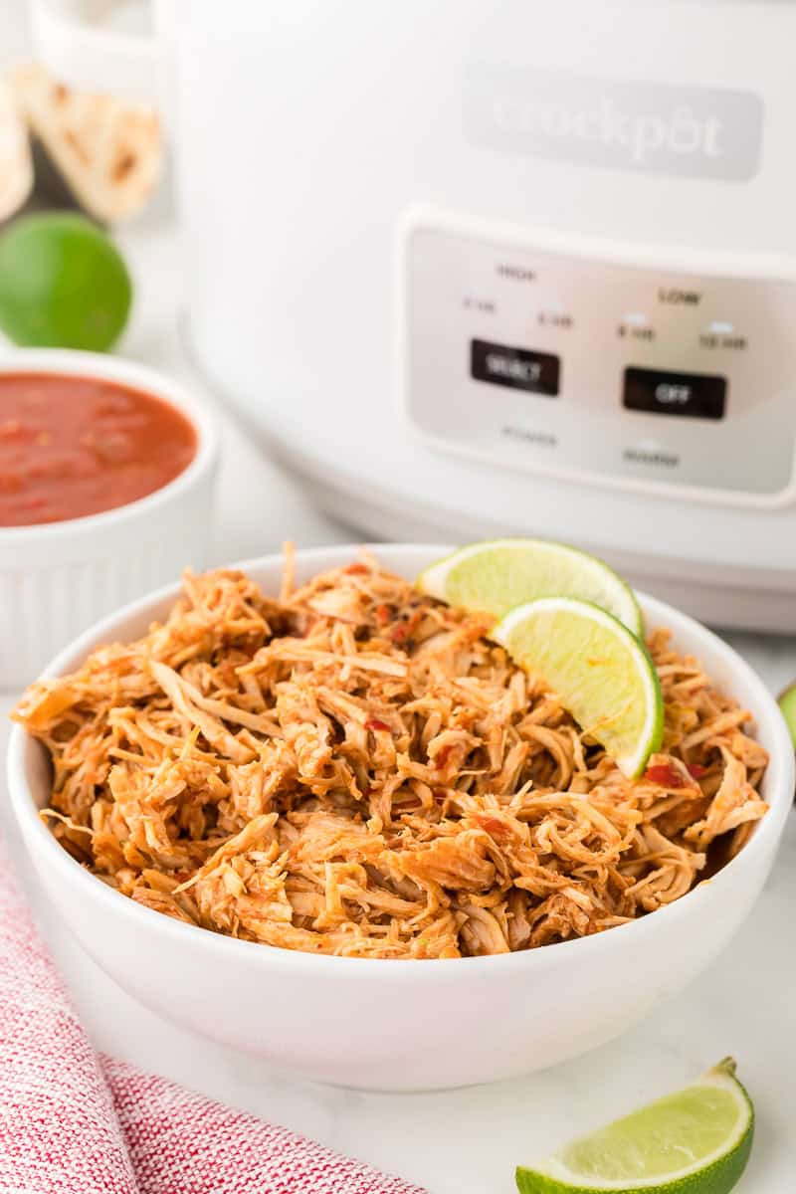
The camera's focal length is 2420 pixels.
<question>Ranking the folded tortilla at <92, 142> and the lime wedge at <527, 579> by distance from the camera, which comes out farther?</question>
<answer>The folded tortilla.</answer>
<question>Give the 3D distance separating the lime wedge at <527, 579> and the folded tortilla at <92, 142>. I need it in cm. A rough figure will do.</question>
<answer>Approx. 39 cm.</answer>
